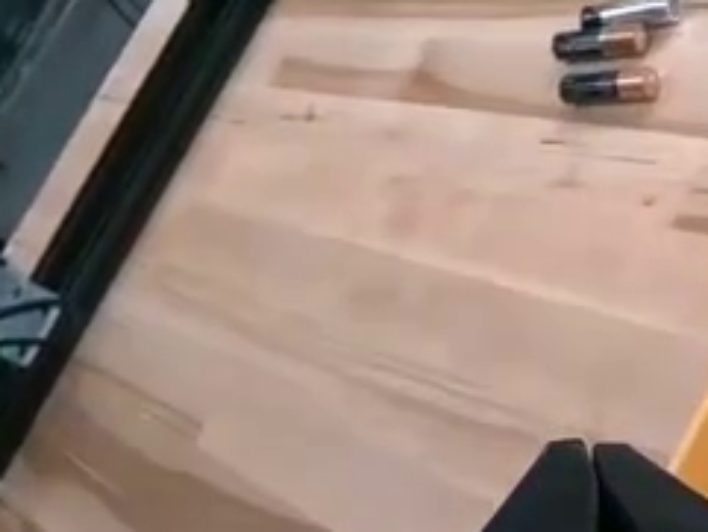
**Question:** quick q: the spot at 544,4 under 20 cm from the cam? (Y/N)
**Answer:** N.

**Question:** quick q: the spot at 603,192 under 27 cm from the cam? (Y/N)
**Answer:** N.

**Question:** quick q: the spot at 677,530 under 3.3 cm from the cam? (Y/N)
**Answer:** N.

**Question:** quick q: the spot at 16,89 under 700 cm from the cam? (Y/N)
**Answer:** Y.

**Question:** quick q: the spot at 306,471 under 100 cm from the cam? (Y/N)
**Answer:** Y.

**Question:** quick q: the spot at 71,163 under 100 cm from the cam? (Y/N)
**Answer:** Y.

